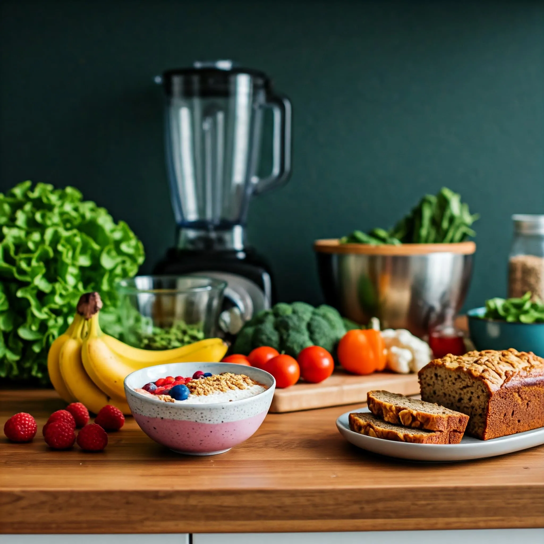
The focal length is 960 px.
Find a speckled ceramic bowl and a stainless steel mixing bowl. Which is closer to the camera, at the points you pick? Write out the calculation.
Speckled ceramic bowl: pixel (198, 417), depth ≈ 88.5 cm
Stainless steel mixing bowl: pixel (395, 281), depth ≈ 125.3 cm
Compare the depths: 88.5 < 125.3
Closer: speckled ceramic bowl
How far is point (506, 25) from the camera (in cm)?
142.4
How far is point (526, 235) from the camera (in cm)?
129.1
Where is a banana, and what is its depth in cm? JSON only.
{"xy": [119, 366], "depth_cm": 101.8}
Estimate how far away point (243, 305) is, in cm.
125.7
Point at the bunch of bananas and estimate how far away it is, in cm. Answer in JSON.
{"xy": [109, 359], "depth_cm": 101.5}
